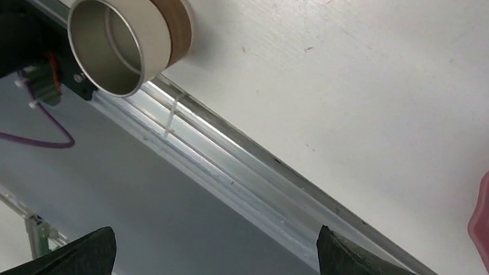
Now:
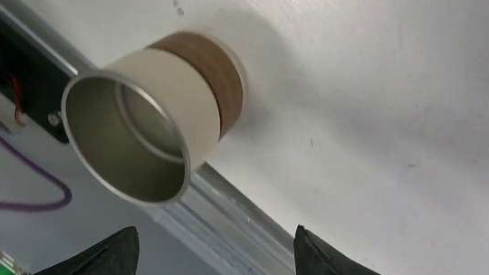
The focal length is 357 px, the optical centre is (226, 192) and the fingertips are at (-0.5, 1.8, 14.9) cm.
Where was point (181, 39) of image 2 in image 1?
out of view
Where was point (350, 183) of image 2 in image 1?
[278, 77]
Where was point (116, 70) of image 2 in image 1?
out of view
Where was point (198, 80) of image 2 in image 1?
[156, 7]
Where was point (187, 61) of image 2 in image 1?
[152, 1]
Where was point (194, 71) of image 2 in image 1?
[154, 6]
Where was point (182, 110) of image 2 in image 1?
[138, 20]
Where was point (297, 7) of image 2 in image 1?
out of view
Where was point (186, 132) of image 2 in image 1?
[141, 36]
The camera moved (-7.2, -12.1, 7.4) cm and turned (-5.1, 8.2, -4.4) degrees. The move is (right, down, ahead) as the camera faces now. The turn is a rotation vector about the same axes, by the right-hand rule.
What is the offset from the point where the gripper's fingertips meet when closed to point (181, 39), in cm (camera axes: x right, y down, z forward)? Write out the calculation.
Same point in image 1: out of view, so can't triangulate
Estimated depth ~ 20.2 cm
Right of the camera = (x - centre x) * depth / focal length = (181 - 226) * 20.2 / 357 = -2.5 cm
Down from the camera = (y - centre y) * depth / focal length = (39 - 192) * 20.2 / 357 = -8.7 cm
Offset = (right, down, depth) - fingertips = (-2.5, -8.7, 20.2) - (-0.5, 1.8, 14.9) = (-2.0, -10.5, 5.3) cm
Between the fingers? no
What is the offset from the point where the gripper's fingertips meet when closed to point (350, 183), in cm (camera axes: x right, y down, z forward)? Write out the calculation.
Same point in image 1: (278, 77)
Lens distortion: small
Corrected for the turn = (278, 77) rotated by (5.1, -8.2, 4.4) degrees = (237, 45)
Shift in y = 45 - 183 = -138 px
Pixels from centre = 45 - 192 = -147 px
Depth = (focal length * move down - pixels from centre * move ahead) / shift = (357 * (-12.1) - (-147) * 7.4) / (-138) = (-4319.7 - (-1087.8)) / (-138) = -3231.9 / (-138) = 23.4 cm
Right of the camera = (x - centre x) * depth / focal length = (350 - 226) * 23.4 / 357 = 8.1 cm
Down from the camera = (y - centre y) * depth / focal length = (183 - 192) * 23.4 / 357 = -0.6 cm
Offset = (right, down, depth) - fingertips = (8.1, -0.6, 23.4) - (-0.5, 1.8, 14.9) = (8.6, -2.4, 8.5) cm
Between the fingers? no
